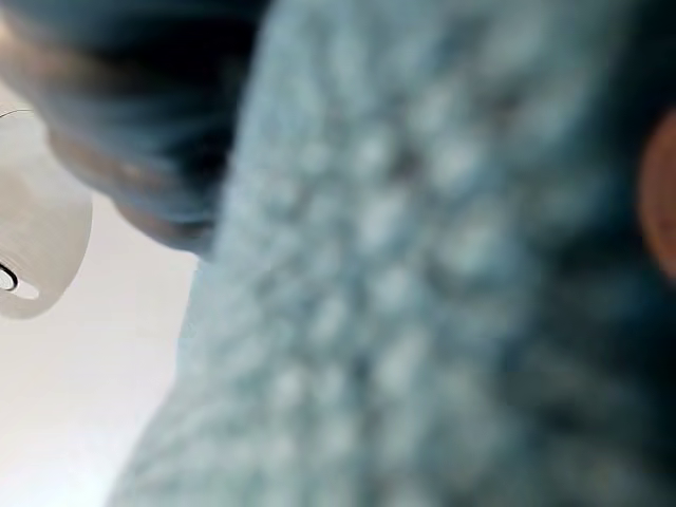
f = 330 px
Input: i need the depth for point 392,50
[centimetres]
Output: 6.2 cm
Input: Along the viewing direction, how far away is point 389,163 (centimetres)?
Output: 6.2 cm
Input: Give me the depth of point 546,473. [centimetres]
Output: 3.6 cm
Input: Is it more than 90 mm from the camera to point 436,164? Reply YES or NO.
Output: NO
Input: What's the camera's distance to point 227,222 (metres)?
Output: 0.051 m
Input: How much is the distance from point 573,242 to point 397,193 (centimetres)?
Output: 2.8 cm
